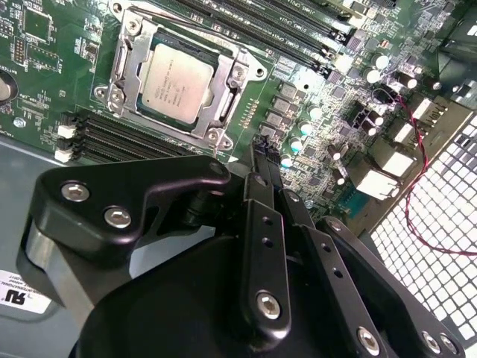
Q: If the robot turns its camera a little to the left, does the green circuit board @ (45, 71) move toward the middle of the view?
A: yes
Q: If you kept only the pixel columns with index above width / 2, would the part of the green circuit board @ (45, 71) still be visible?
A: no
